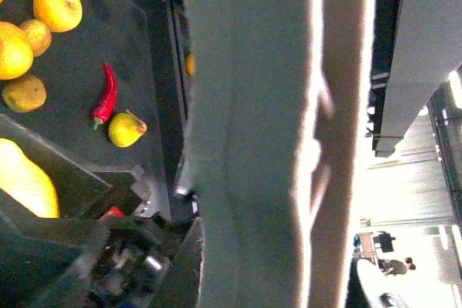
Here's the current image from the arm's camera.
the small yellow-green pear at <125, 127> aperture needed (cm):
7.2
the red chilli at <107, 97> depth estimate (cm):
74.5
